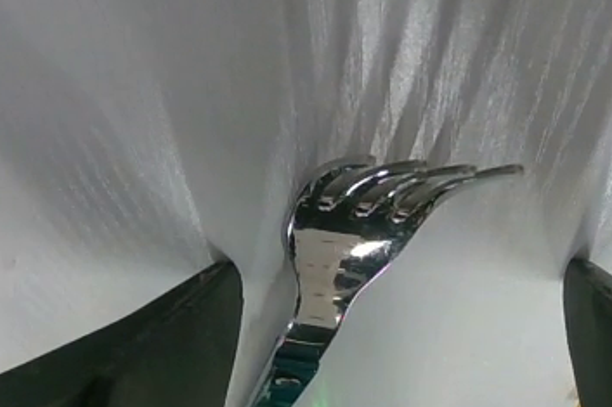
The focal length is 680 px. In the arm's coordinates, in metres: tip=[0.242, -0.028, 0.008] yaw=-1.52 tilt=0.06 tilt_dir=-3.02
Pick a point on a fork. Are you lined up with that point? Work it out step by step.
Fork: pixel (352, 234)
Spot straight below the gripper: (399, 278)
Offset right in the picture ≈ -0.009 m
Offset up in the picture ≈ 0.022 m
Picture right, in the arm's axes = (cos(yaw), sin(yaw)) = (cos(-1.52), sin(-1.52)) = (0.051, -0.999)
Picture up, in the arm's axes = (-sin(yaw), cos(yaw)) = (0.999, 0.051)
Move = offset right * picture right + offset up * picture up = -0.009 * (0.051, -0.999) + 0.022 * (0.999, 0.051) = (0.022, 0.010) m
Target = tip + move = (0.242, -0.028) + (0.022, 0.010) = (0.264, -0.018) m
Distance to move = sqrt(0.022^2 + 0.010^2) = 0.024 m
Lined up (within 0.02 m)? 0.024 >= 0.02, so no
